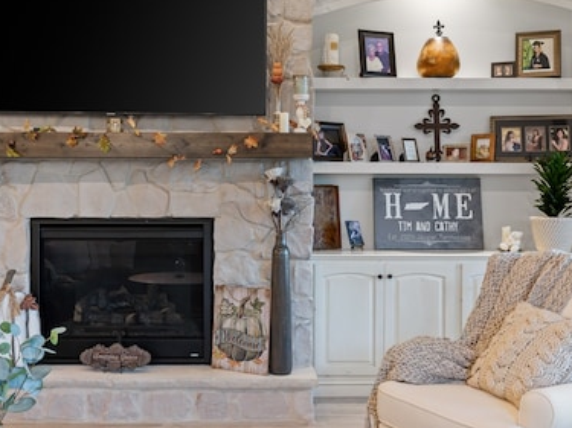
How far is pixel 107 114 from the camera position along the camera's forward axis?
14.1 feet

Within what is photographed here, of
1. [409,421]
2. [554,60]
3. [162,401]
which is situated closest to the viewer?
[409,421]

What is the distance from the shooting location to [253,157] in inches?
167

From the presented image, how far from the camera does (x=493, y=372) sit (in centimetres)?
307

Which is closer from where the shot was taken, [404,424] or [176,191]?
[404,424]

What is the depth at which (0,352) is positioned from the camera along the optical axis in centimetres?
215

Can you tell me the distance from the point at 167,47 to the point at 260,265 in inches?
51.8

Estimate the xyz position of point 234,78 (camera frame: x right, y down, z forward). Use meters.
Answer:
(-0.29, -0.75, 4.27)

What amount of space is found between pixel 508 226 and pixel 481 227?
0.18 meters

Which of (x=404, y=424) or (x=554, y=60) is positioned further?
(x=554, y=60)

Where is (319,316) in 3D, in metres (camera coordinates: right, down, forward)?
(0.19, 0.59, 4.58)

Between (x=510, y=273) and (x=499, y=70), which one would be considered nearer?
(x=510, y=273)

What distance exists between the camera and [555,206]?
181 inches

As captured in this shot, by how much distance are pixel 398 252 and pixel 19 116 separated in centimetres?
241

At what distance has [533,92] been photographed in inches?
199

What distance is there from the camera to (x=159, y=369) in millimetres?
4292

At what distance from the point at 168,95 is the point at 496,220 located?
2.29 meters

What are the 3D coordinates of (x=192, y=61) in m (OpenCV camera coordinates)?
(-0.51, -0.84, 4.26)

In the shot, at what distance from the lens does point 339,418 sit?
14.0 feet

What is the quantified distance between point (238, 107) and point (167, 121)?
42 centimetres

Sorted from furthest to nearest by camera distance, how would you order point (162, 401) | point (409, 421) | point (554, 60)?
point (554, 60)
point (162, 401)
point (409, 421)

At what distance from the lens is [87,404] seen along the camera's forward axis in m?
4.12

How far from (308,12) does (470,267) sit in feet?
5.73
